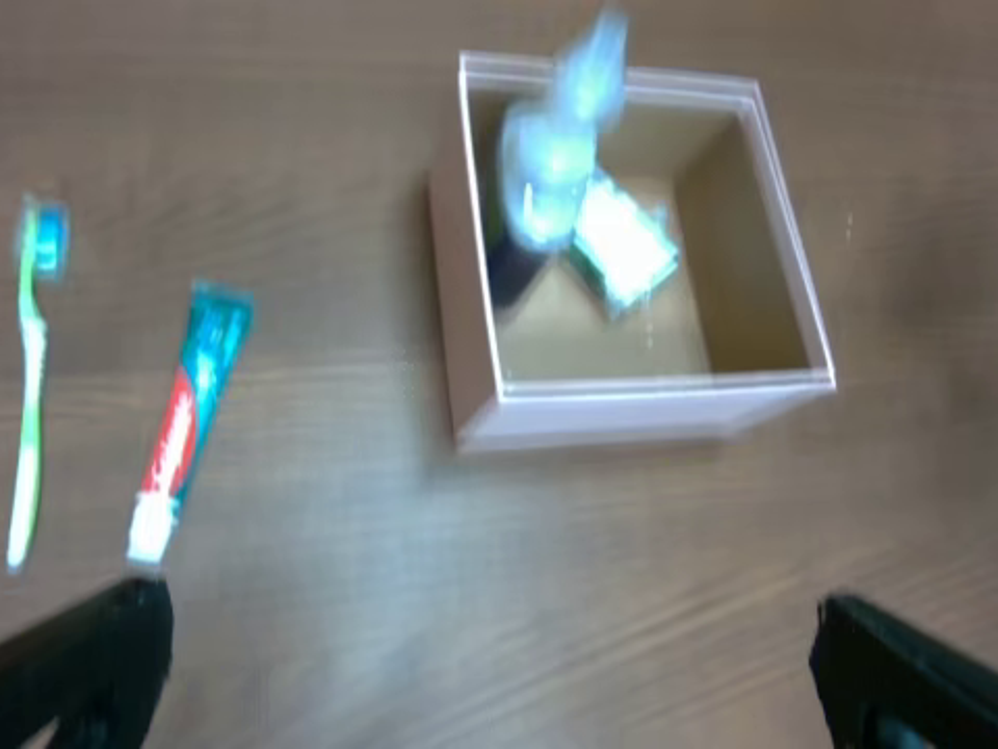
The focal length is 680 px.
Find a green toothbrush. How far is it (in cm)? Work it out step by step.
Pixel: (40, 236)
Endpoints: (32, 534), (42, 203)
Span in pixels = sqrt((42 - 32)^2 + (534 - 203)^2) = 331 px
True span: about 18.2 cm
Depth = focal length * true span / span in pixels = 680 * 18.2 / 331 = 37.4 cm
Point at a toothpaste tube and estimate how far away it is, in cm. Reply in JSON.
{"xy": [221, 308], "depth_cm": 38.3}
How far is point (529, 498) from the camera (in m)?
0.401
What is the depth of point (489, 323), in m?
0.317
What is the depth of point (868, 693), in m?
0.082
